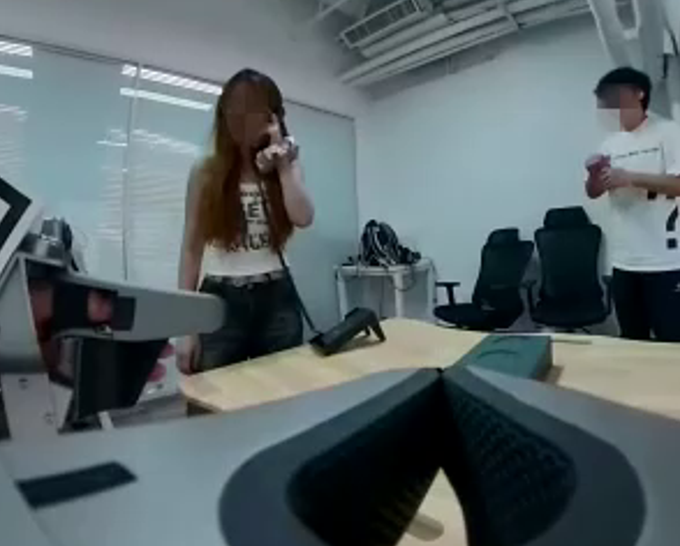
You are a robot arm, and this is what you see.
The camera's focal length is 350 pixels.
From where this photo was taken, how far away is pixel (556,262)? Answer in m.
roughly 2.38 metres
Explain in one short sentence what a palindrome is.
A palindrome is a word or phrase that reads the same forwards and backwards.
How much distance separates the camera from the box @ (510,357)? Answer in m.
roughly 0.64 metres
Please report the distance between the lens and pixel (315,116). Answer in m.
roughly 3.43 metres
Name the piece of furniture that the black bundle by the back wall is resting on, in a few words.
A small white table.
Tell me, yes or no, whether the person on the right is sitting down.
No, standing.
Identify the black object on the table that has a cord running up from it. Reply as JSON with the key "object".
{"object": "desk telephone"}
